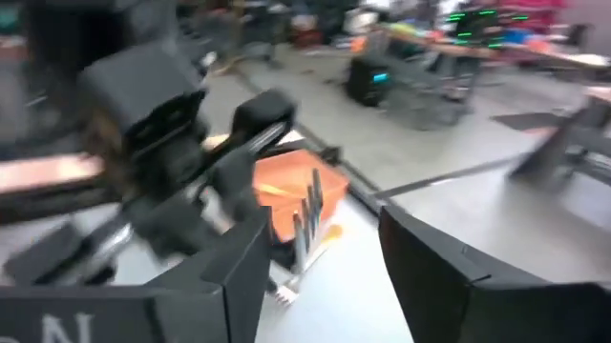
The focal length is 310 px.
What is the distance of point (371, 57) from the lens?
3.37 metres

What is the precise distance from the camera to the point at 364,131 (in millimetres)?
2927

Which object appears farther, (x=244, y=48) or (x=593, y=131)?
(x=244, y=48)

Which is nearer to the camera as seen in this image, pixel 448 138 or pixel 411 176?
pixel 411 176

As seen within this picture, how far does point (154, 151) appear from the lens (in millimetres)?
172

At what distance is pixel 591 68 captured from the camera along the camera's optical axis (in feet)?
13.88

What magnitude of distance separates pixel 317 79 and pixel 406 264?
13.975 feet

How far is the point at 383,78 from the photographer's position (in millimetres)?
3322

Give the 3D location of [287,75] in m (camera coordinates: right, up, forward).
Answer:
(-0.206, 1.221, 4.097)

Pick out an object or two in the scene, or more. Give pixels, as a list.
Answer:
- tines (305,219)

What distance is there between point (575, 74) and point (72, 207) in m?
6.82

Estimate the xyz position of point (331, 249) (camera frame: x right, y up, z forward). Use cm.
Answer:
(4.3, -12.2, 46.7)

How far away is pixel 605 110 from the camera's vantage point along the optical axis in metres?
2.17

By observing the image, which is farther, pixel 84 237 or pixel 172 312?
pixel 84 237

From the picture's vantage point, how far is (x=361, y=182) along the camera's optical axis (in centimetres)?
218.2

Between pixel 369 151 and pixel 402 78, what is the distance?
1.34 meters

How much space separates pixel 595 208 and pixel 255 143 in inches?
122.06

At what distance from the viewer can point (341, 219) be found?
20.84 inches
